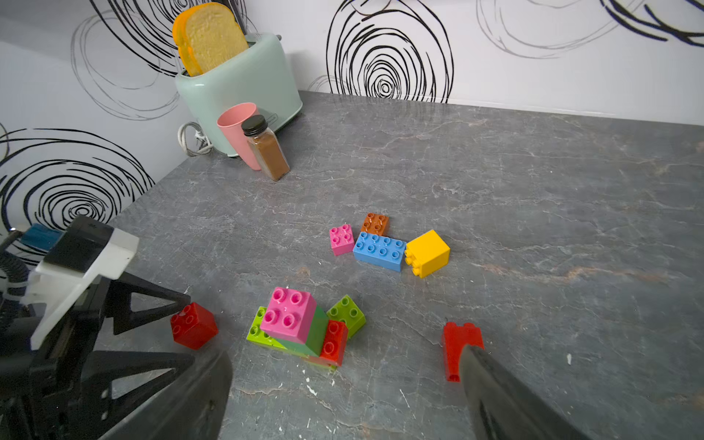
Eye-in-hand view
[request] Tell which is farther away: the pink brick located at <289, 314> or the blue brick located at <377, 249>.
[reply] The blue brick is more distant.
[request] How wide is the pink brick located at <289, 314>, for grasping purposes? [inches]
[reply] Roughly 1.4 in.
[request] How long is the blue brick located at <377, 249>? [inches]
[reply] close to 2.5 in
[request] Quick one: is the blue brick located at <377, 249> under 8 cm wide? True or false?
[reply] true
